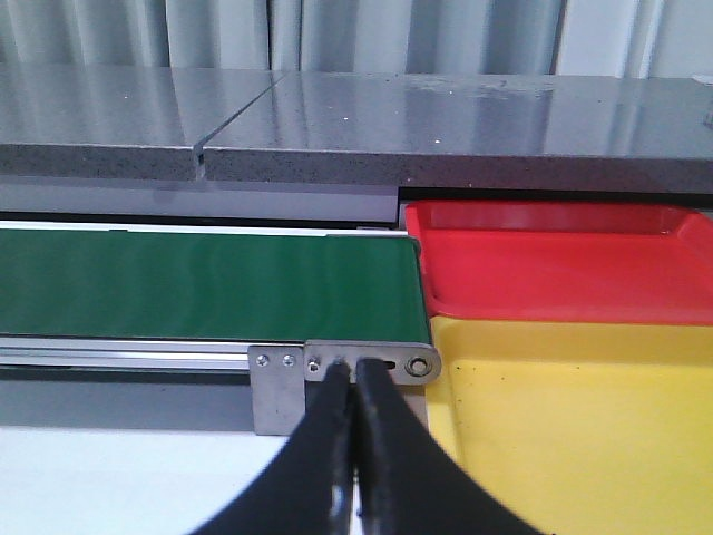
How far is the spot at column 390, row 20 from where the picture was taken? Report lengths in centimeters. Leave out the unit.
121.2
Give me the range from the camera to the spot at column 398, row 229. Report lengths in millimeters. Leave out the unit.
655
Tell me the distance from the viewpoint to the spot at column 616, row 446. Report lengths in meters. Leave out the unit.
0.343
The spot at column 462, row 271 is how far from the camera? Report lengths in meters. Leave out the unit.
0.549
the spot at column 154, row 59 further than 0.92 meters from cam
Yep
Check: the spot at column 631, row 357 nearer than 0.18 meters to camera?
Nope
